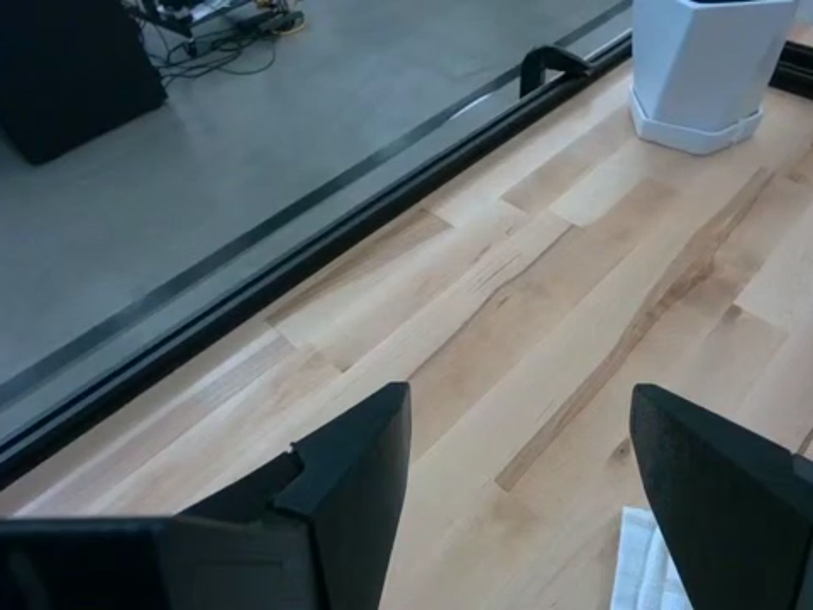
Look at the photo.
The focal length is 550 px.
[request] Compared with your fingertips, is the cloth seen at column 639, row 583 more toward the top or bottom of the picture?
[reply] The cloth seen at column 639, row 583 is closer to the bottom edge than the fingertips.
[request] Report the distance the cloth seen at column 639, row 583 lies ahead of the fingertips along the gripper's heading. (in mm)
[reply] Estimated 111 mm.
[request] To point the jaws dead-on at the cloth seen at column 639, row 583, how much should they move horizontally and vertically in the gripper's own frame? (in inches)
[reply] Aligning the claw with the cloth seen at column 639, row 583 in the gripper's own frame takes 2.8 in to the right and 6.5 in down.
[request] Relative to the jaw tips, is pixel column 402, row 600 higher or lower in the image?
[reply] Pixel column 402, row 600 is lower in the image.
